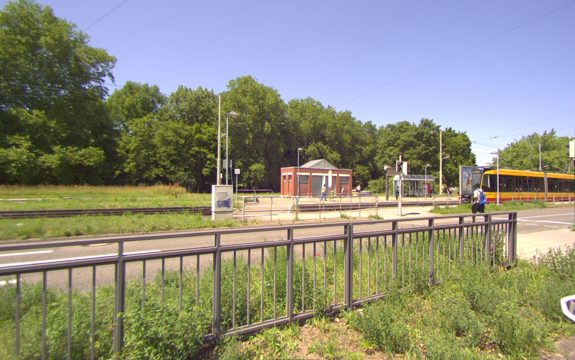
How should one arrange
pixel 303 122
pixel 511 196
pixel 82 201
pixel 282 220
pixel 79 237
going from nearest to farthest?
pixel 79 237 → pixel 282 220 → pixel 82 201 → pixel 511 196 → pixel 303 122

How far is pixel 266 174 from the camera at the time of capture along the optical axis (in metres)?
59.4

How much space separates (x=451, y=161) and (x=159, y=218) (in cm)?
7055

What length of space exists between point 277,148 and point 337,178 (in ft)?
81.3

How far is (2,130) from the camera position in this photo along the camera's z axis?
33018mm

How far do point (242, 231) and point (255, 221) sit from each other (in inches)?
60.4

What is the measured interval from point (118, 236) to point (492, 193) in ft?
98.2

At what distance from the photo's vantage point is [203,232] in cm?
1004

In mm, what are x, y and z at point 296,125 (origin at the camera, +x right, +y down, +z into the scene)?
(1629, -13967, 75673)

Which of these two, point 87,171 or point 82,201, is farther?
point 87,171

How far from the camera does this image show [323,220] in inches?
515

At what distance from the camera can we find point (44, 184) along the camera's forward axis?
114 ft

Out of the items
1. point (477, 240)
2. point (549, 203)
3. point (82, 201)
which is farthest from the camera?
point (549, 203)

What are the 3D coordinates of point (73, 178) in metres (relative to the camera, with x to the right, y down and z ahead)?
(-27.82, -0.40, 37.95)

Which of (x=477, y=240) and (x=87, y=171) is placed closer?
(x=477, y=240)

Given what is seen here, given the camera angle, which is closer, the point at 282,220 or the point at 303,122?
the point at 282,220

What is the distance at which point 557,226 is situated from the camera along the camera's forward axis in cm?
1077

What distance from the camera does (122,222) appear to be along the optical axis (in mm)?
9863

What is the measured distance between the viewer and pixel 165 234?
9.37 metres

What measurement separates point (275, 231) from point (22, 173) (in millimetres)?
34001

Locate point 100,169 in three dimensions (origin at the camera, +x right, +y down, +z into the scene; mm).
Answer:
(-26552, -1679, 41323)

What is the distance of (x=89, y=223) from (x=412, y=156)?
64.1 metres

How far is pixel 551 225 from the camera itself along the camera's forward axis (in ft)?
36.7
